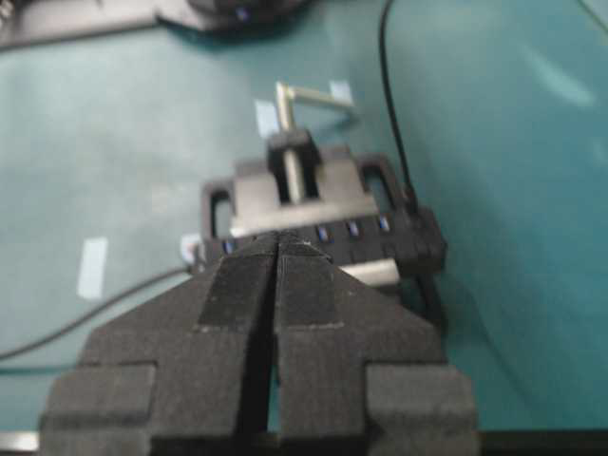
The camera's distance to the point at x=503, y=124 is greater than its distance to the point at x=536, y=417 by 18.9 centimetres.
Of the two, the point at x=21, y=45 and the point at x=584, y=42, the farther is the point at x=21, y=45.
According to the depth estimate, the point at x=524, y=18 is 67.8 centimetres from the camera.
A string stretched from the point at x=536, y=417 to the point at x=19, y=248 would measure 40.4 centimetres.
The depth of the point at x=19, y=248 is 50.0 centimetres.
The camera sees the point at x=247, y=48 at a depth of 68.6 centimetres.
